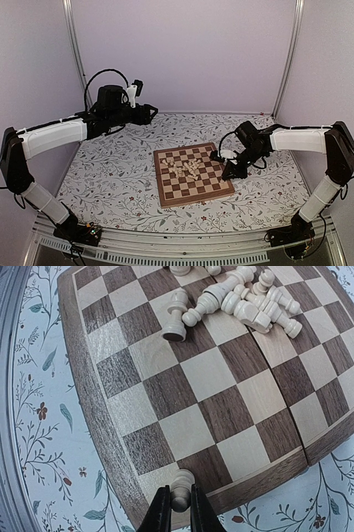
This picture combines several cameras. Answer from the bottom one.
Let me know the depth of the single pawn at [180, 483].
Approx. 98 millimeters.
Measure how far the single pawn at [180, 483] and the spot at [61, 436] are from each other.
Approx. 136 millimeters.
Of the two, the spot at [316, 430] and the spot at [61, 436], which one is farther back?
The spot at [61, 436].
What distance is there between the spot at [129, 288] and the spot at [134, 387]?
Approx. 90 millimeters.
I'd like to know the distance between the spot at [228, 368] and the spot at [327, 409].
Approx. 88 millimeters.
